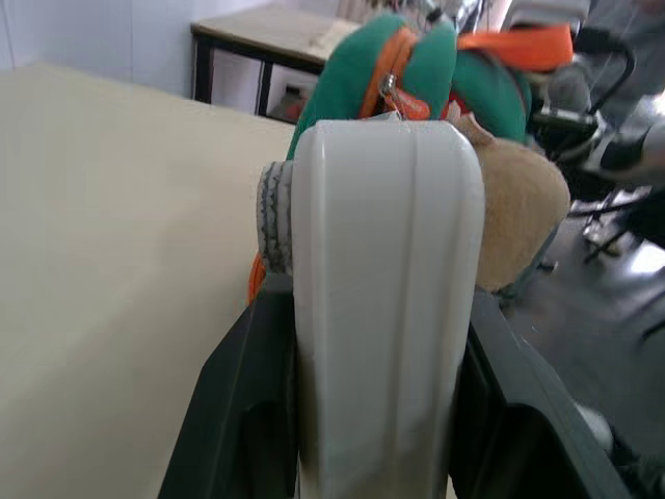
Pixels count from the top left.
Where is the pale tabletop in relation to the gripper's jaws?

The pale tabletop is to the left of the gripper's jaws in the view.

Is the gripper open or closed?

Partly open, around an object

Point column 321, row 461 — depth?

64 millimetres

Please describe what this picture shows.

A smooth white object sits between the dark jaws of a gripper, with a green and orange zippered item behind it, a pale tabletop to the left and a cluttered room in the background.

how far away is the white box @ column 384, row 291 from the camera in this shot

59 millimetres

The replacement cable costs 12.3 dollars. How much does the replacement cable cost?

The replacement cable costs 12.3 dollars.

Using depth, how far is the white box @ column 384, row 291 from point column 299, row 208?

18 millimetres

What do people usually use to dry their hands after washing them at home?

A towel

